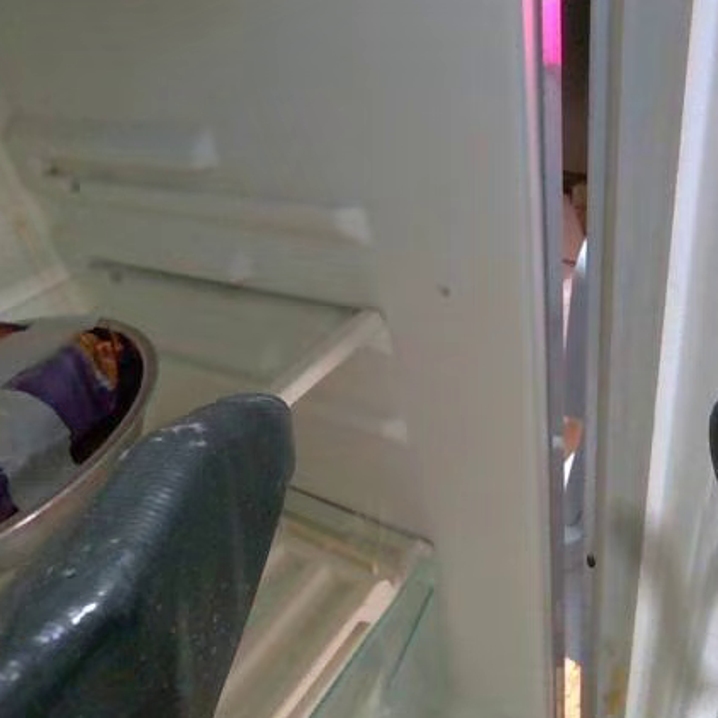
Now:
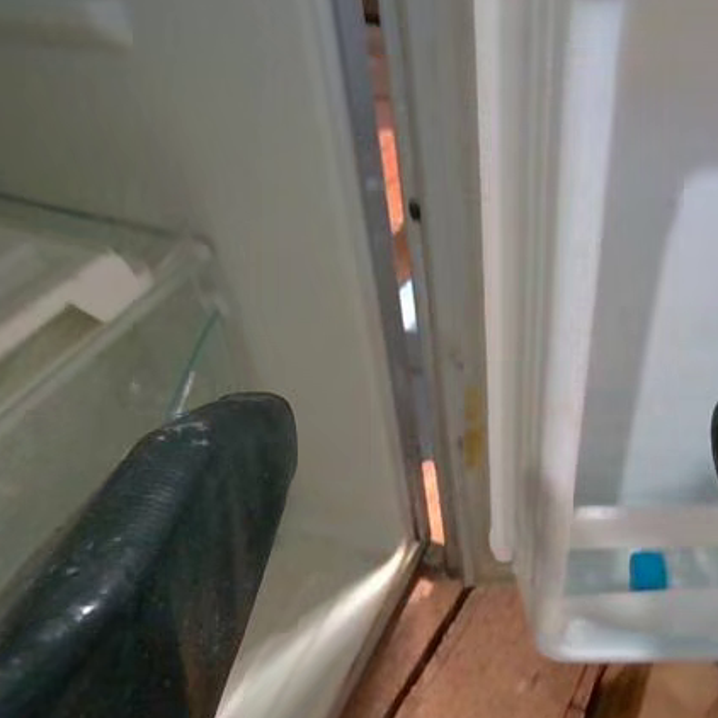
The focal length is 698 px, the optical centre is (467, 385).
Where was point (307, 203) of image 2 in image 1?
[509, 550]
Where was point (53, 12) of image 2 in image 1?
[361, 433]
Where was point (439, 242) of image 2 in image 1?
[600, 587]
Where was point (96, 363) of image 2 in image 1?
[364, 648]
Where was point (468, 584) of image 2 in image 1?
out of view
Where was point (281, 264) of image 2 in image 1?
[484, 574]
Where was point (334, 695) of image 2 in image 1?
out of view
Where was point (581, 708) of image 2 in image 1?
out of view
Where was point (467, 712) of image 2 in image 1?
out of view
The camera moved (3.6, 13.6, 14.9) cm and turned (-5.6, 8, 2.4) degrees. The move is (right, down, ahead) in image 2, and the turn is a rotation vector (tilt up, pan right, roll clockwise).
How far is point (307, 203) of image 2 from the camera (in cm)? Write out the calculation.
Match in image 1: (509, 550)
Lens distortion: small
With the camera's turn undone = (509, 550) rotated by (5.6, -8, -2.4) degrees = (417, 480)
Disparity in y = 480 - 203 = 277 px
Pixels from centre = 480 - 385 = 95 px
Depth = (focal length * move down - pixels from centre * move ahead) / disparity = (698 * 13.6 - 95 * 14.9) / 277 = (9492.8 - 1415.5) / 277 = 8077.3 / 277 = 29.2 cm
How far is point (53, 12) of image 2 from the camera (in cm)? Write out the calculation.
Match in image 1: (361, 433)
Lens distortion: small
With the camera's turn undone = (361, 433) rotated by (5.6, -8, -2.4) degrees = (260, 372)
Disparity in y = 372 - 12 = 360 px
Pixels from centre = 372 - 385 = -13 px
Depth = (focal length * move down - pixels from centre * move ahead) / disparity = (698 * 13.6 - (-13) * 14.9) / 360 = (9492.8 - (-193.7)) / 360 = 9686.5 / 360 = 26.9 cm
